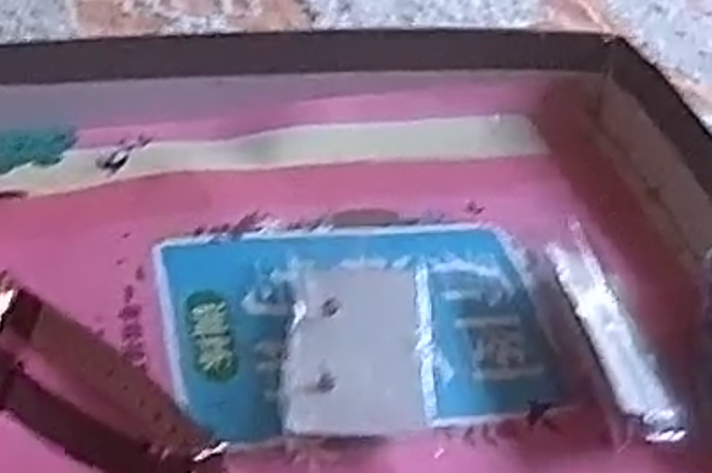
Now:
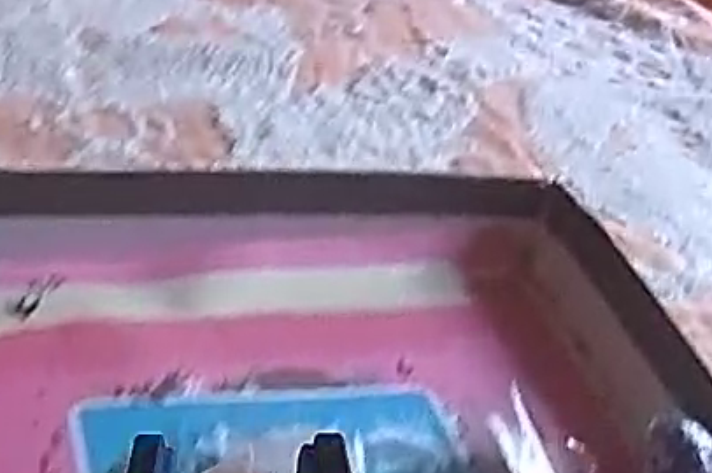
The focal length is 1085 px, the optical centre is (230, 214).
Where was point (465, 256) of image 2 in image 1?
[538, 110]
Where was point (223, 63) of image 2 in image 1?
out of view
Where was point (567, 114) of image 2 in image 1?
out of view
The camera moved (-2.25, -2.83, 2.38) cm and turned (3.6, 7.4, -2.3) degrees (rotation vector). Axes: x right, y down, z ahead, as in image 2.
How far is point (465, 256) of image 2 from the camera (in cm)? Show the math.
Match in image 1: (538, 110)
Lens distortion: too large to triangulate
Depth by eye ≈ 42.2 cm
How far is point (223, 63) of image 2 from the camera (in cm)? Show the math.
Match in image 1: out of view, so can't triangulate
Depth by eye ≈ 51.7 cm
